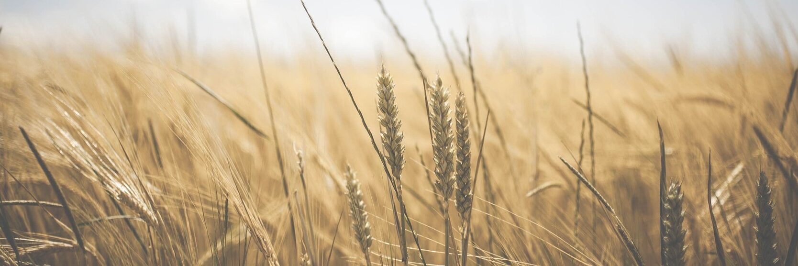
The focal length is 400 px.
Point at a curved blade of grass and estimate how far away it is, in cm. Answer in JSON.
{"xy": [54, 188], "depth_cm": 29.8}
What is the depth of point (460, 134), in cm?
27.2
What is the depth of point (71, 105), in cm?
39.5
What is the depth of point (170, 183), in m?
0.414
